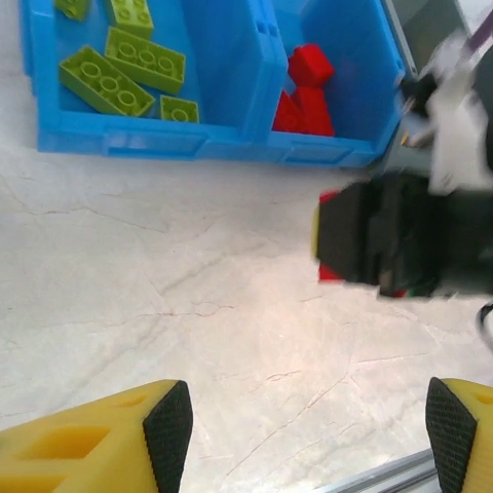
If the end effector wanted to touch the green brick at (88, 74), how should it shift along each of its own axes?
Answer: 17.1 centimeters left, 5.7 centimeters up, 27.6 centimeters forward
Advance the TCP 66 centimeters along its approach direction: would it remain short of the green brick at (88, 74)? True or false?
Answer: false
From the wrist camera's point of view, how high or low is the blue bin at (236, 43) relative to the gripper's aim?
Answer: 7.9 centimeters up
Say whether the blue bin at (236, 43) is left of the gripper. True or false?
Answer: true
